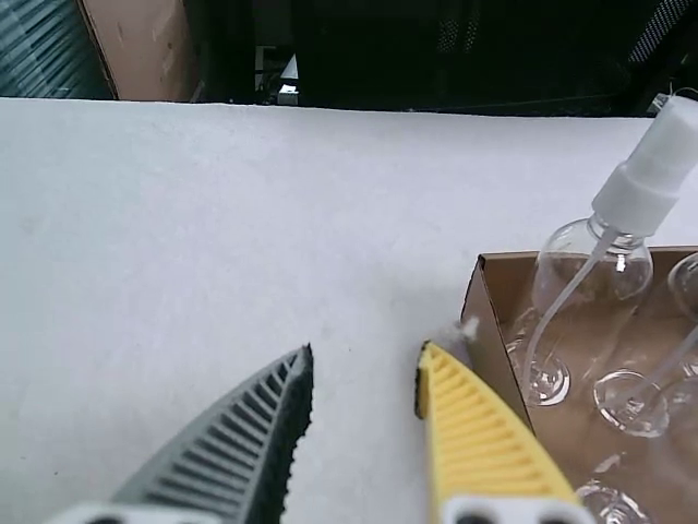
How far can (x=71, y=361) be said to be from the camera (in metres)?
0.256

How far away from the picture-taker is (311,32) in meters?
0.587

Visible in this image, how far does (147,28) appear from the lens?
1105 mm

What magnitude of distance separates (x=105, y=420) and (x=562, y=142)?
368 mm

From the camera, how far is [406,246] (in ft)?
1.053

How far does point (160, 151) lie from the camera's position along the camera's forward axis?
0.392 m

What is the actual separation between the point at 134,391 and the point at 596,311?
21.6 centimetres

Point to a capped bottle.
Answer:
(596, 257)

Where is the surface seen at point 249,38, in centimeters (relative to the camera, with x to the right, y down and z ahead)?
(-27.1, -60.8, 133.8)

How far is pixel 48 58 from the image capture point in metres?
1.025

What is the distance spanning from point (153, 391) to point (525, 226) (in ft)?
0.822

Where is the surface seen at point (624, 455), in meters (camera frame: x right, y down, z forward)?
(0.127, 0.089, 0.228)

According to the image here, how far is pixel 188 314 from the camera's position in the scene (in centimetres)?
27.9

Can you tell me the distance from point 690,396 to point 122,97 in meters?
1.103

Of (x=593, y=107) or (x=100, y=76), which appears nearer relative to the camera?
(x=593, y=107)

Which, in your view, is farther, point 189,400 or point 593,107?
point 593,107

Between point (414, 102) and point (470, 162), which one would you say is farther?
point (414, 102)

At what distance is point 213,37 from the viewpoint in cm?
133.6
